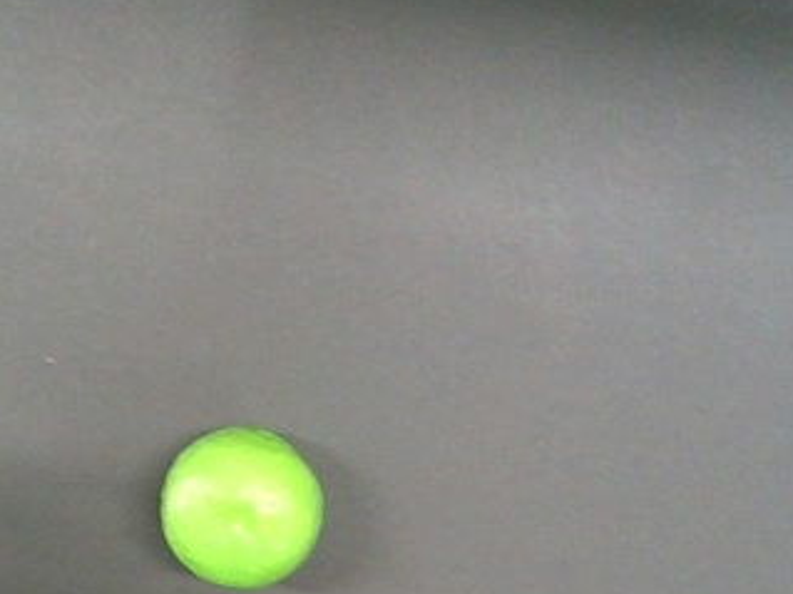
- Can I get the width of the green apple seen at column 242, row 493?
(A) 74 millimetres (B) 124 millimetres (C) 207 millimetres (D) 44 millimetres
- A
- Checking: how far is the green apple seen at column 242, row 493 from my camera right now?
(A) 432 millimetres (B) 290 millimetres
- A
